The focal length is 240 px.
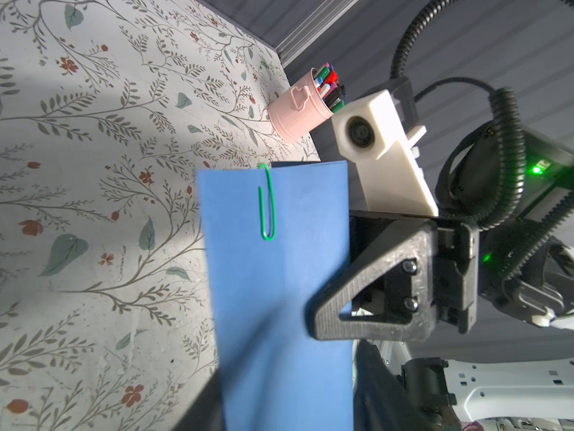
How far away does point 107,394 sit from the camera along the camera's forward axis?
183mm

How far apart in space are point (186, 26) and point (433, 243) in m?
0.465

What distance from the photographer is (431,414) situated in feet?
1.161

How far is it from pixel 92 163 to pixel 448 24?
700 mm

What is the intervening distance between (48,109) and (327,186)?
0.257 m

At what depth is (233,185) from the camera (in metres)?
0.072

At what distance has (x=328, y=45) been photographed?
658 millimetres

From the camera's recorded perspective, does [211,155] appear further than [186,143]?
Yes

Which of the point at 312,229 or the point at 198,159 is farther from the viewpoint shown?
the point at 198,159

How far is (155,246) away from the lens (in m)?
0.244

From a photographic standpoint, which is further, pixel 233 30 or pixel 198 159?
pixel 233 30

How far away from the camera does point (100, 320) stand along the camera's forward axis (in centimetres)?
19.4

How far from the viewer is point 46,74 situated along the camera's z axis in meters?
0.222

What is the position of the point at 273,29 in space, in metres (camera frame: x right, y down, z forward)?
(-0.033, -0.458, 0.635)

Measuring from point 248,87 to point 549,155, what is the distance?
1.512 feet

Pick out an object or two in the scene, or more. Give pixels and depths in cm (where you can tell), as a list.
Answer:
- blue sheet (276, 284)
- table (67, 186): 20.7 cm
- green paperclip (267, 209): 8.1 cm

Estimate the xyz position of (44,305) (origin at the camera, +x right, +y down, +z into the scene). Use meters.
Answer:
(-0.165, 0.058, 0.174)

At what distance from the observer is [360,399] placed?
0.272ft
